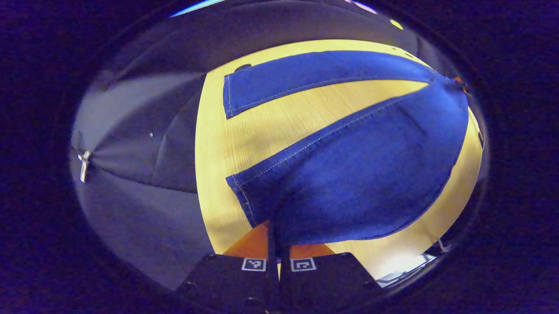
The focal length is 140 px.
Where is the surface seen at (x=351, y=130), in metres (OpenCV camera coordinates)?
(0.097, -0.044, 0.166)

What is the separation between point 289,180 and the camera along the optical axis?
0.159 m

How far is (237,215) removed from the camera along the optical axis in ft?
0.529

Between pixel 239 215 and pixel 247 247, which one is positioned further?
pixel 239 215

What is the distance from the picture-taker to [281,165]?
6.52 inches

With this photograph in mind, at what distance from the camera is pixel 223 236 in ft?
0.503

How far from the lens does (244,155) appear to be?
0.192 m

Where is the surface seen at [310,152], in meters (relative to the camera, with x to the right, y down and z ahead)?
(0.038, -0.010, 0.165)

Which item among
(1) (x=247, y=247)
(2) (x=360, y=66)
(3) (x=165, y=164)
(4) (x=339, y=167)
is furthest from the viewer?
(3) (x=165, y=164)

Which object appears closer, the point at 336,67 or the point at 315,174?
the point at 315,174

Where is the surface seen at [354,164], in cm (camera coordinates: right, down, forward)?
(9.1, 0.6, 15.0)

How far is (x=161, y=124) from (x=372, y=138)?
61.3 centimetres

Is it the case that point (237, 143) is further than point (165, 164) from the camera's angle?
No

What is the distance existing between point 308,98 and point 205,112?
0.684 ft

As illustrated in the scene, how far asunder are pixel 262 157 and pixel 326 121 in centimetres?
10.7

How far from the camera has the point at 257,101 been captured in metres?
0.227

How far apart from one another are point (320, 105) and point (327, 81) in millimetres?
75

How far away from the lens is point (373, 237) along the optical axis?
4.41 inches

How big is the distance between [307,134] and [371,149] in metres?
0.089

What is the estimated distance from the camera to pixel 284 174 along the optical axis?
0.534 ft

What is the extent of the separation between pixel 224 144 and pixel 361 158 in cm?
19.8

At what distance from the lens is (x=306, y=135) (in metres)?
0.182

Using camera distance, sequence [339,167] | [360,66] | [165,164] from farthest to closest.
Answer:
[165,164]
[360,66]
[339,167]
